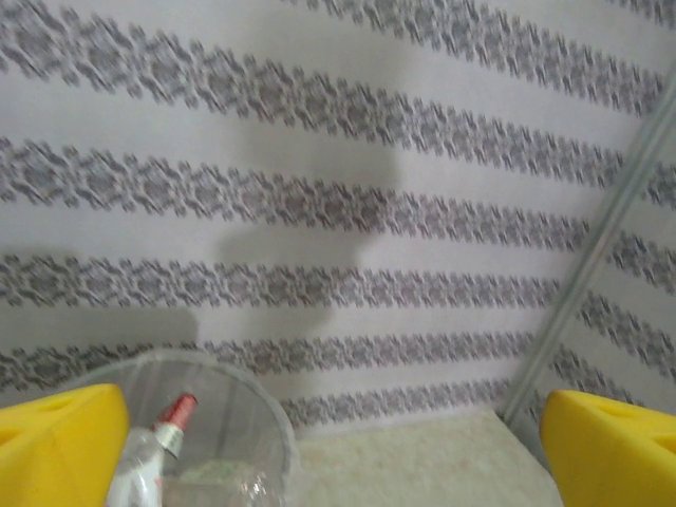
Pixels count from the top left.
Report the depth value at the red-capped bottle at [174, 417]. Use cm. 46.3 centimeters.
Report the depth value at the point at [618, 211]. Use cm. 79.1 centimeters.
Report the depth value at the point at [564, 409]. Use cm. 8.6 centimeters.
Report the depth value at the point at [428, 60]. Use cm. 55.6 centimeters.
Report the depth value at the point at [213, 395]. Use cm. 52.6 centimeters.
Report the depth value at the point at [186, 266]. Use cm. 56.1 centimeters.
